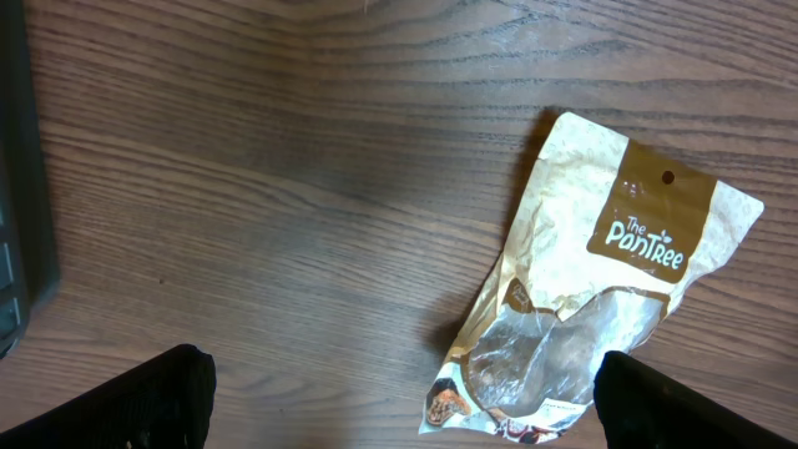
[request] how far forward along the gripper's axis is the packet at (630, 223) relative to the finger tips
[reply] 5.4 inches
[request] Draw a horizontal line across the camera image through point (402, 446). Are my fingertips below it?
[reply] No
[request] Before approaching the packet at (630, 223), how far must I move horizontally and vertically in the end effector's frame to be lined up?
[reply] Right: 5.2 inches, down: 1.1 inches
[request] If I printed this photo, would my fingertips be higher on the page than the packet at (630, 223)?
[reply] No
